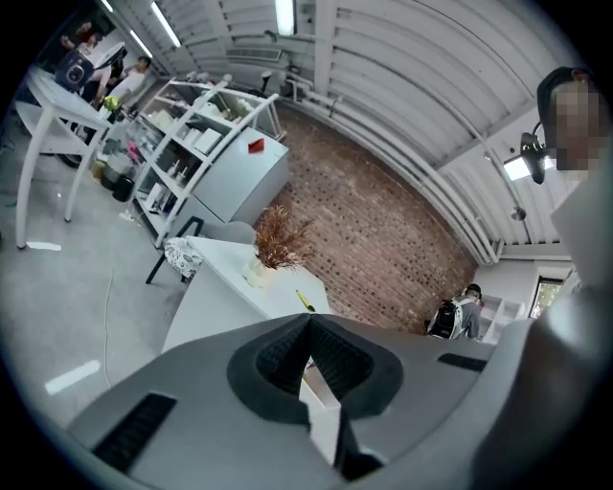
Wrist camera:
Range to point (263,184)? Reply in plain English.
From the viewpoint of this photo, point (263,184) is 129 cm away.
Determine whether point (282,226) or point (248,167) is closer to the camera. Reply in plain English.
Of the two, point (282,226) and point (248,167), the one nearest the camera is point (282,226).
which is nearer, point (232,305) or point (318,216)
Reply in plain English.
When point (232,305) and point (318,216) are compared by distance to the camera, the closer is point (232,305).
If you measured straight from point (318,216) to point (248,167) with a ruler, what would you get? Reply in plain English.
In the real scene, point (318,216) and point (248,167) are separated by 99 cm, point to point.
